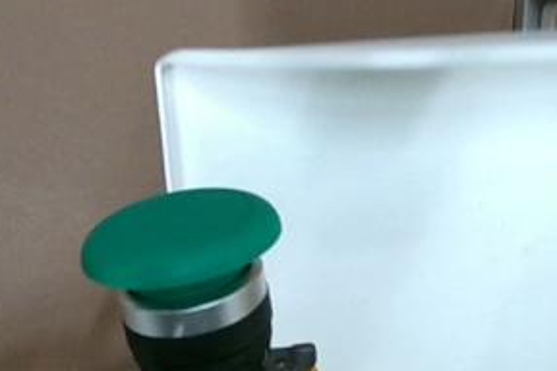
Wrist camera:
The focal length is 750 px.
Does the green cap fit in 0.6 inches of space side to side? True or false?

false

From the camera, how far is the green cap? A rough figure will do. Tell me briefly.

From where the picture was taken, the green cap is about 6 inches away.

